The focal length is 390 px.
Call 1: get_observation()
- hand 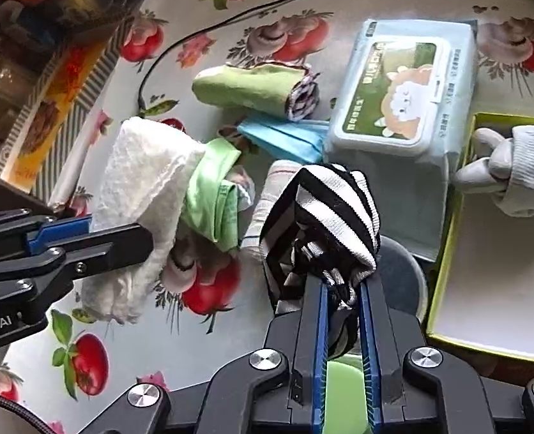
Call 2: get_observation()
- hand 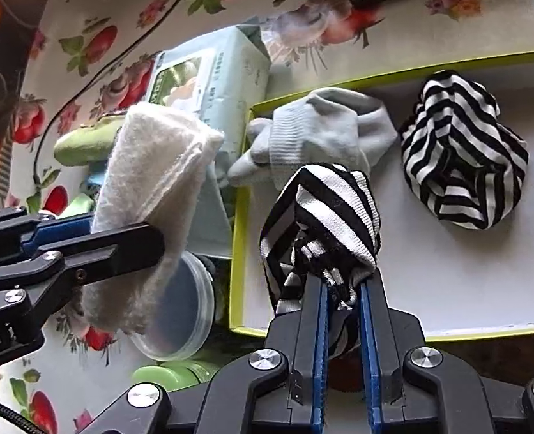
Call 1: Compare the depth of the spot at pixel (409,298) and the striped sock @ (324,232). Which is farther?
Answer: spot at pixel (409,298)
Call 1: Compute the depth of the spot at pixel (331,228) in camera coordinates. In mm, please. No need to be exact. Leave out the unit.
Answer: 115
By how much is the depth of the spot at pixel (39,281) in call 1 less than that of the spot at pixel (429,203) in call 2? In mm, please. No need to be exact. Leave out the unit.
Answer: 72
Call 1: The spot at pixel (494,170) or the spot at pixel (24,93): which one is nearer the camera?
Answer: spot at pixel (494,170)
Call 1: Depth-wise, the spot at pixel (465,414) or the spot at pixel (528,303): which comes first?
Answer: spot at pixel (465,414)
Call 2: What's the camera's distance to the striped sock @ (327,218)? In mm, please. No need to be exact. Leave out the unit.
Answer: 117
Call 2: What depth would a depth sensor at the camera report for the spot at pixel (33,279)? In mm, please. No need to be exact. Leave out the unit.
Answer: 119
